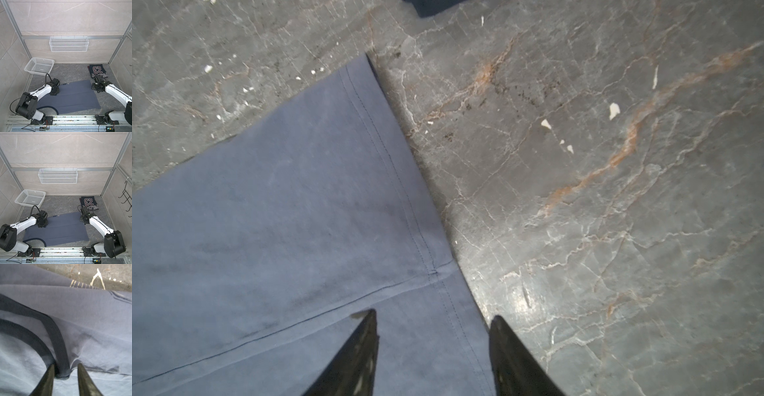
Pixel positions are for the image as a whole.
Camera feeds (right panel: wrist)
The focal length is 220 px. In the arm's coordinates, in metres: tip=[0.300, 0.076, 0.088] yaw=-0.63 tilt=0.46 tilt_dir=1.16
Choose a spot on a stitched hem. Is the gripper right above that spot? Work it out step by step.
Stitched hem: pixel (405, 191)
Spot straight below the gripper: (444, 265)
Gap right in the image ≈ -0.030 m
Gap up in the image ≈ 0.053 m
Image right, in the arm's axes = (cos(yaw), sin(yaw)) = (cos(-0.63), sin(-0.63)) = (0.808, -0.589)
Image up, in the arm's axes = (-sin(yaw), cos(yaw)) = (0.589, 0.808)
Move = gap right × image right + gap up × image up = -0.030 × (0.808, -0.589) + 0.053 × (0.589, 0.808) = (0.007, 0.060) m
Goal = tip + move = (0.300, 0.076) + (0.007, 0.060) = (0.307, 0.136) m
Length of the move = √(0.007² + 0.060²) = 0.060 m
Lined up (within 0.02 m)? 0.060 ≥ 0.02, so no
